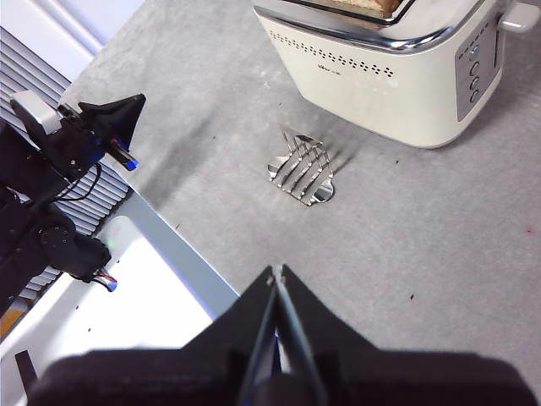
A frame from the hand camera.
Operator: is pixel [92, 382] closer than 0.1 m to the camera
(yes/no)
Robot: Yes.
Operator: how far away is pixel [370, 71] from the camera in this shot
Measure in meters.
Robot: It's 0.366 m away.
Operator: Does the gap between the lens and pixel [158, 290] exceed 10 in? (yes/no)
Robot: Yes.
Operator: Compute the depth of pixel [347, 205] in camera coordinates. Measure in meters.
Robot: That's 0.475 m.
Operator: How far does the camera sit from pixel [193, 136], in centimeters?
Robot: Looks like 64.4 cm.
